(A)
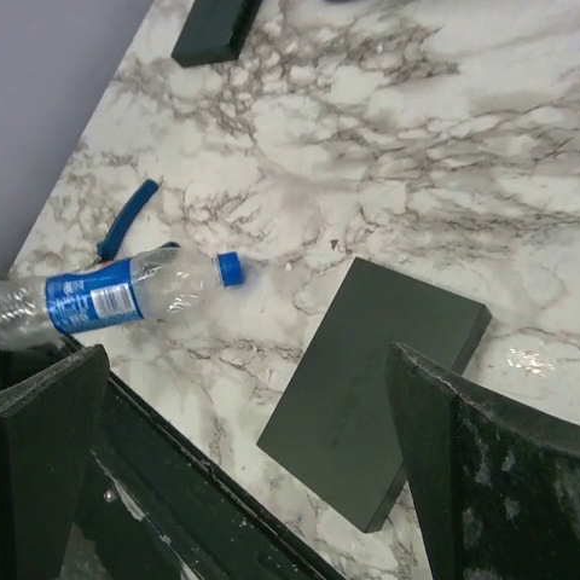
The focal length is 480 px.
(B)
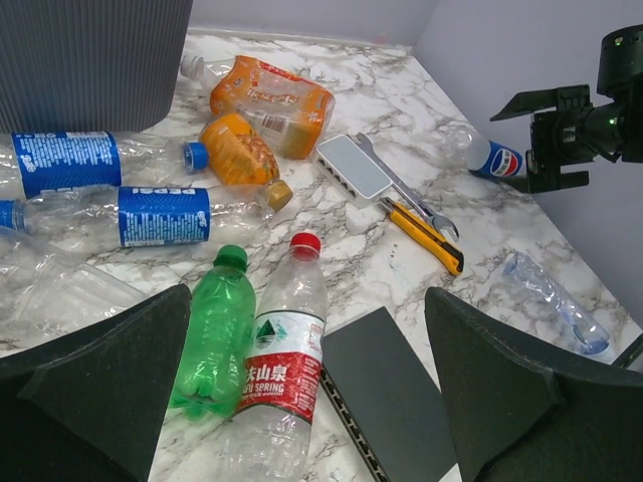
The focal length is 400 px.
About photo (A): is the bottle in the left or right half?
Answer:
left
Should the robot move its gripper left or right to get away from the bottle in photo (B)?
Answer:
right
